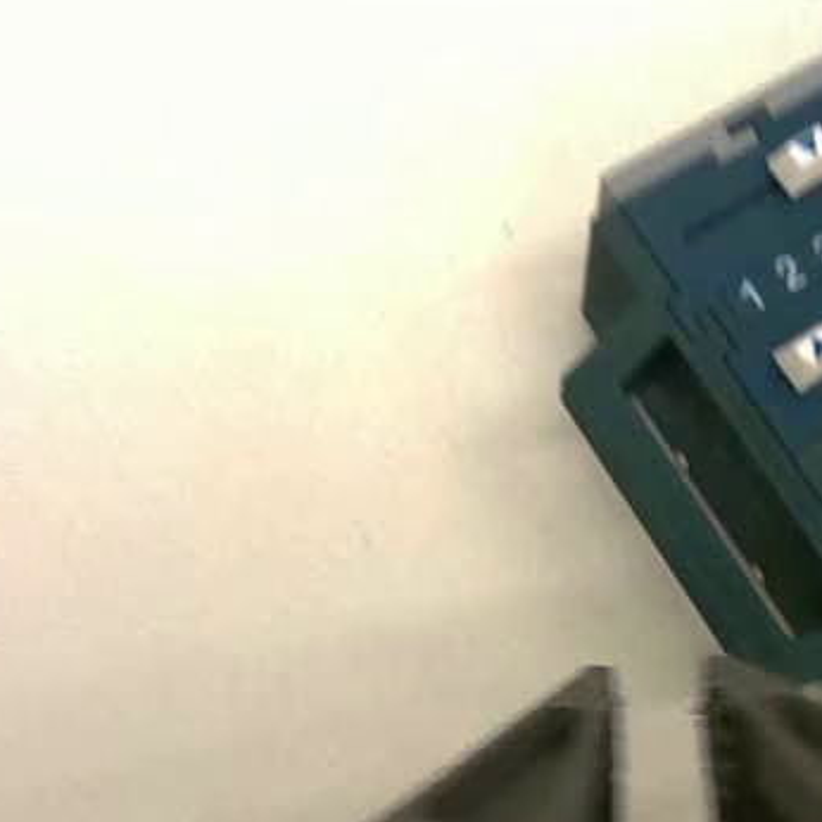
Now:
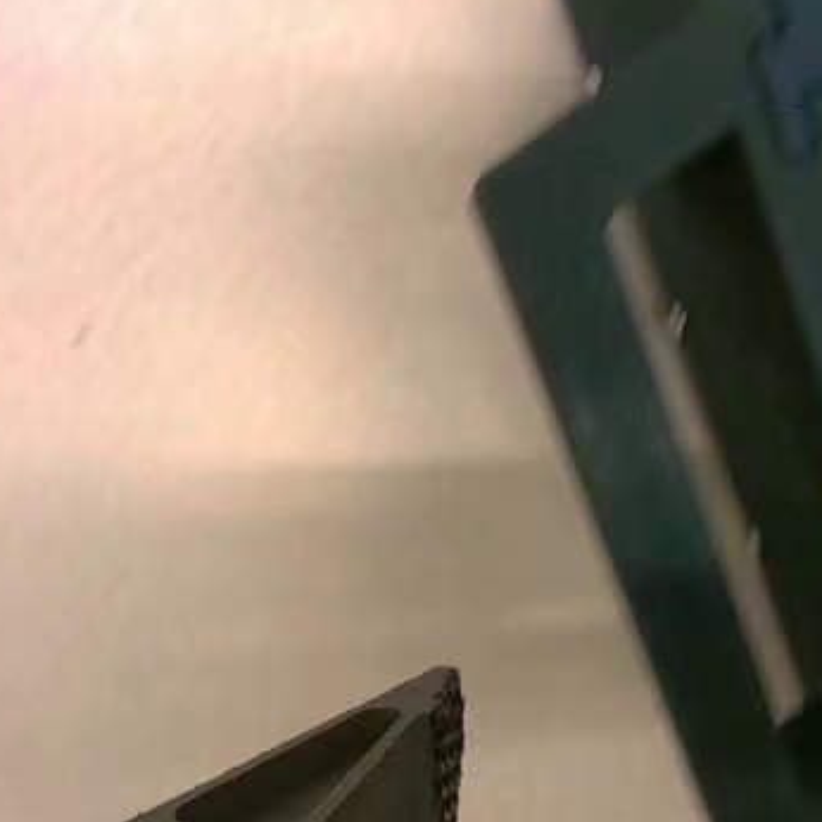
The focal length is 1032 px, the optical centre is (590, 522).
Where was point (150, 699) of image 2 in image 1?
[425, 739]
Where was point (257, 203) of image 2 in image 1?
[449, 452]
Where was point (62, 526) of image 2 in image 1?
[366, 643]
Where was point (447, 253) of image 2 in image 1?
[552, 457]
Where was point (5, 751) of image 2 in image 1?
[345, 786]
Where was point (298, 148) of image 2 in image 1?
[466, 421]
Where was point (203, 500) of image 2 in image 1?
[440, 615]
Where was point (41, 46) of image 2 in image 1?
[334, 400]
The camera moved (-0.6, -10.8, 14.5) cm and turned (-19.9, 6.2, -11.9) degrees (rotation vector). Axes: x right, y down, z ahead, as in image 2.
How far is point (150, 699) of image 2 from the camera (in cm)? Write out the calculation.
Match in image 1: (425, 739)
Lens distortion: small
Without the rotation = (425, 739) rotated by (19.9, -6.2, 11.9) degrees = (304, 328)
Shift in y = 328 - 699 = -371 px
Pixels from centre = 328 - 522 = -194 px
Depth = (focal length * move down - pixels from centre * move ahead) / shift = (1032 * (-10.8) - (-194) * 14.5) / (-371) = (-11145.6 - (-2813)) / (-371) = -8332.6 / (-371) = 22.5 cm
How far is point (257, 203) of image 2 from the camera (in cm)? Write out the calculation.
Match in image 1: (449, 452)
Lens distortion: small
Without the rotation = (449, 452) rotated by (19.9, -6.2, 11.9) degrees = (373, 19)
Shift in y = 19 - 203 = -184 px
Pixels from centre = 19 - 522 = -503 px
Depth = (focal length * move down - pixels from centre * move ahead) / shift = (1032 * (-10.8) - (-503) * 14.5) / (-184) = (-11145.6 - (-7293.5)) / (-184) = -3852.1 / (-184) = 20.9 cm
